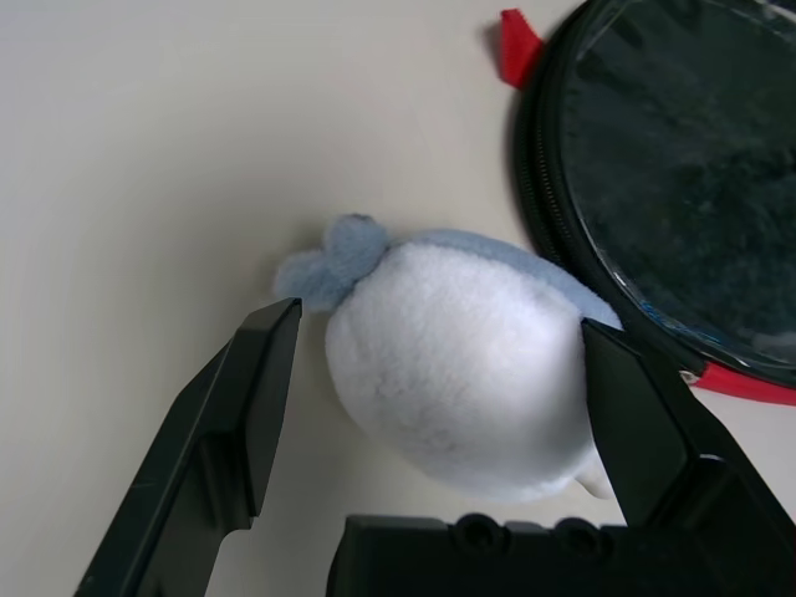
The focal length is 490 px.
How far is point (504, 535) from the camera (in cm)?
6.2
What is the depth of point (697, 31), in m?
0.209
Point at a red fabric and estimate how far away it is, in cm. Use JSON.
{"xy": [520, 44], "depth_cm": 20.1}
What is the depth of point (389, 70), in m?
0.199
